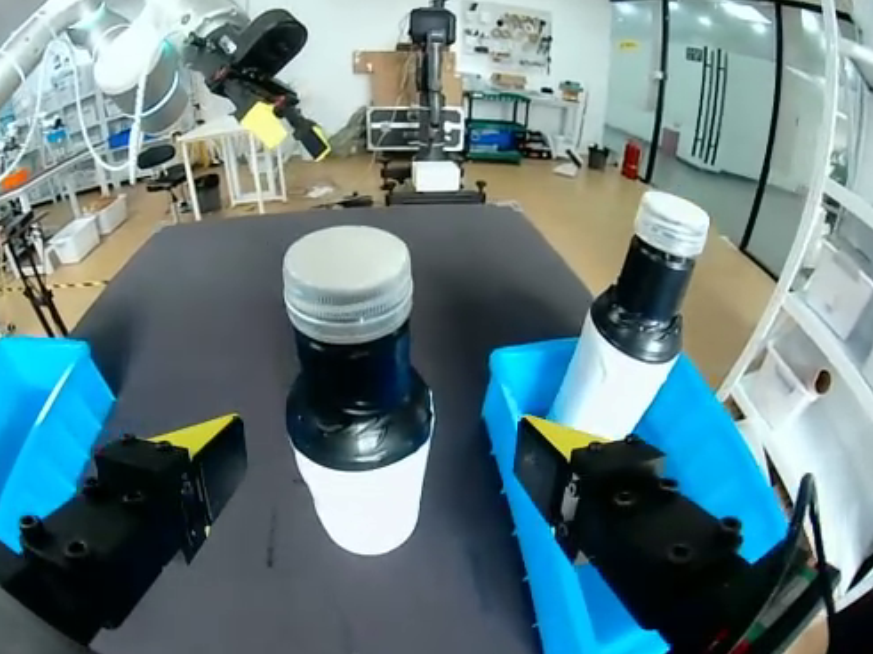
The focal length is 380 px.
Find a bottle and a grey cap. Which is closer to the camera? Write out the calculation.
Bottle: at (360, 407), depth ≈ 12.5 cm
Grey cap: at (349, 285), depth ≈ 10.1 cm
Comparison: 10.1 < 12.5
Closer to the camera: grey cap
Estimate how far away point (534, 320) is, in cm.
39.5
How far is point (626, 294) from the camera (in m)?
0.170
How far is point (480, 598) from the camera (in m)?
0.168
